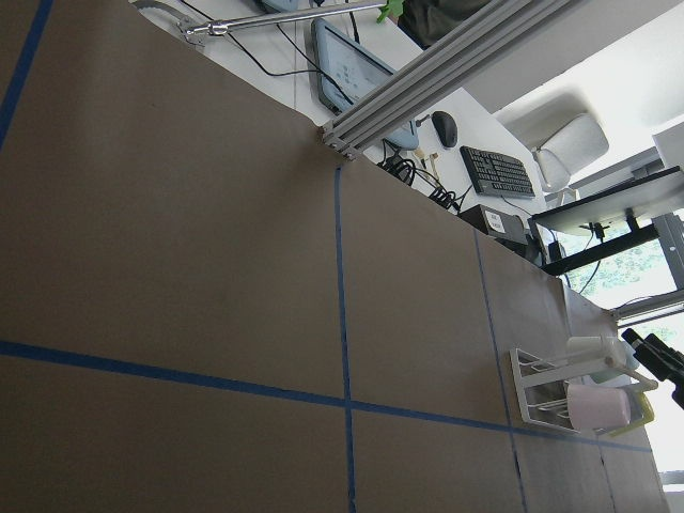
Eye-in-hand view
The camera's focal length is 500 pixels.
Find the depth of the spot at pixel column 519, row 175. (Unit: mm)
1641

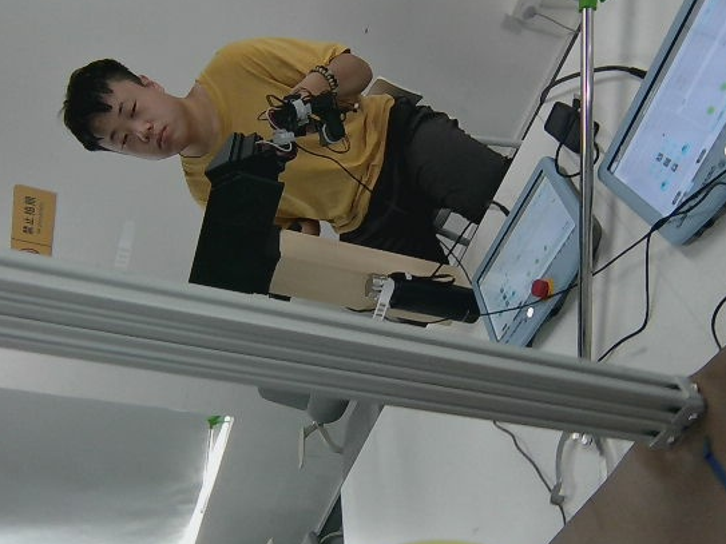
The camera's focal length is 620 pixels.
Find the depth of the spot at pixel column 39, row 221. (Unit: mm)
2519

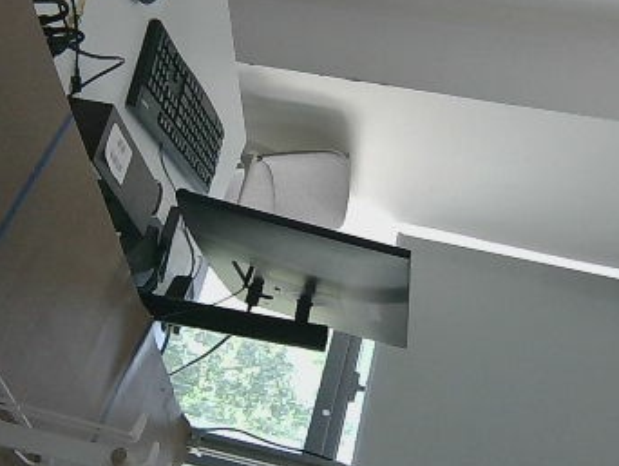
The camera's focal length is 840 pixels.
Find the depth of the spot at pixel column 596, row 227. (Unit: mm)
2695

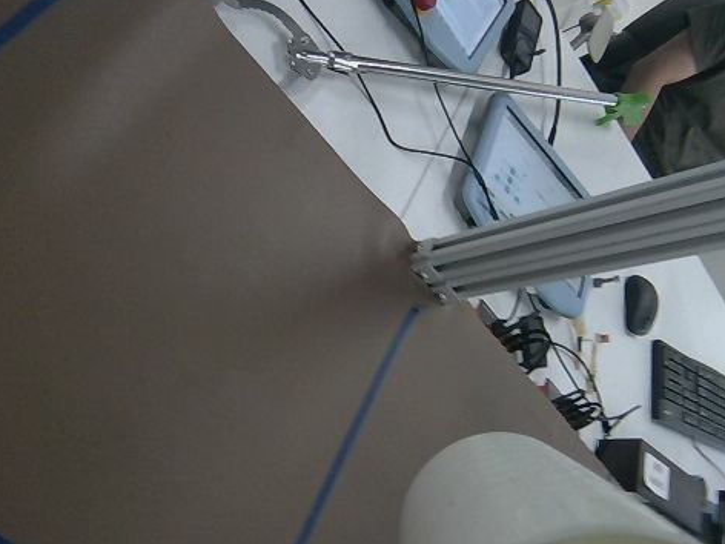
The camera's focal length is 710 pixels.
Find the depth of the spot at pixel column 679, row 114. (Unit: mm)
1641

